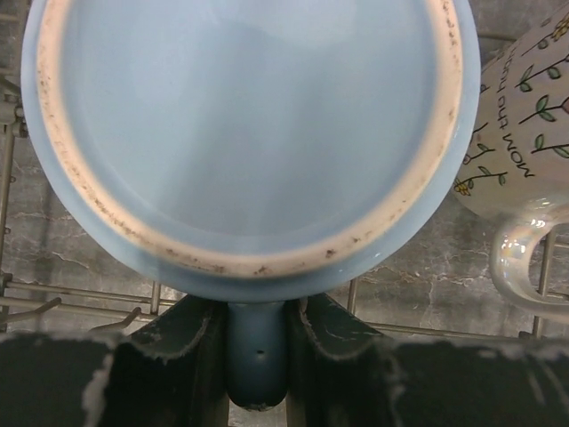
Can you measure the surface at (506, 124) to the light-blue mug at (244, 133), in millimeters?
Around 119 mm.
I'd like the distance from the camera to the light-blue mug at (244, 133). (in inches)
The camera is 3.2 in from the light-blue mug at (244, 133).
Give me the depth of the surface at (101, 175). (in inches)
I'd say 3.2 in.
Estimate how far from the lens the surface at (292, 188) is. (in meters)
Depth: 0.081 m.
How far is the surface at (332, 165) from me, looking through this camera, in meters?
Roughly 0.082 m from the viewpoint.
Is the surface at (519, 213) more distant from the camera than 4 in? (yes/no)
Yes.
